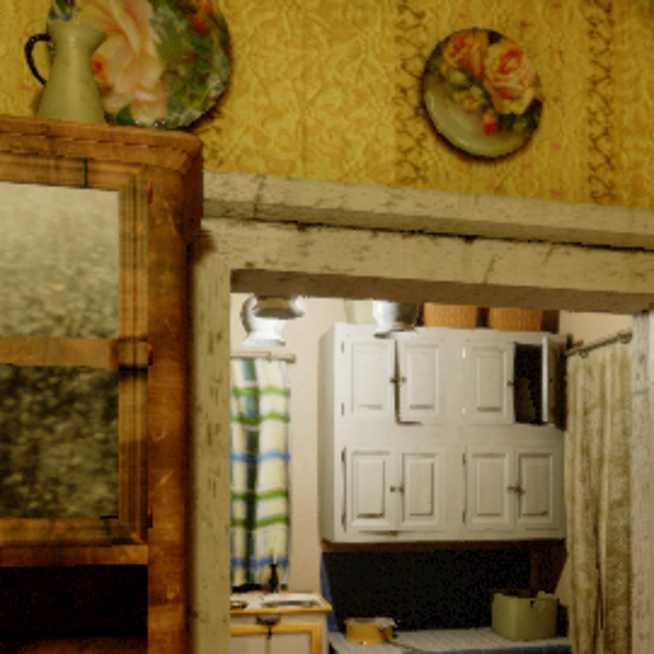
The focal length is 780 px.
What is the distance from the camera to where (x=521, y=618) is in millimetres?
3844

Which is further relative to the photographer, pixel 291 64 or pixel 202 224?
pixel 291 64

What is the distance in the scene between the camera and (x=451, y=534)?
3904 millimetres

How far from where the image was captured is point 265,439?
4.19 metres

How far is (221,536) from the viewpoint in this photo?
5.36 feet

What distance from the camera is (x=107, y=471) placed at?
1.23 m

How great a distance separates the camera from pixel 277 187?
177cm

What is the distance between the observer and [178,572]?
3.98 feet

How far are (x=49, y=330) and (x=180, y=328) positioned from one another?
197mm

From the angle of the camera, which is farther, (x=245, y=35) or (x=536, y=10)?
(x=536, y=10)

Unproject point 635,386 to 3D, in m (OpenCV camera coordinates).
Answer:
(0.85, 0.17, 2.09)

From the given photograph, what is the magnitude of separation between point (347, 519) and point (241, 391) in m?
0.95

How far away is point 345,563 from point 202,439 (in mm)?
2824

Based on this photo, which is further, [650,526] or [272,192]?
[650,526]

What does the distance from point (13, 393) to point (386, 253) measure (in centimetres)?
90

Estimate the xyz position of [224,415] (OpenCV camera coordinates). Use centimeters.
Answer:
(-22, 20, 169)

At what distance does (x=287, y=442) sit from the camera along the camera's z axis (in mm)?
4268

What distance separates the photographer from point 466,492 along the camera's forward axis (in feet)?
13.0

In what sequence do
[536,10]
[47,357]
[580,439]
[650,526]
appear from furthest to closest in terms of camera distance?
1. [580,439]
2. [536,10]
3. [650,526]
4. [47,357]

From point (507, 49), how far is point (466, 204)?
41 centimetres

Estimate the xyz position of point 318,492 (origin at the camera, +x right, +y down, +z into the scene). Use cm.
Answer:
(-4, 96, 431)

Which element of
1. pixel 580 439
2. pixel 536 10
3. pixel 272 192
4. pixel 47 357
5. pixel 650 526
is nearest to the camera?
pixel 47 357

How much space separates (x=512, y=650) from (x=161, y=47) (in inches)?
123
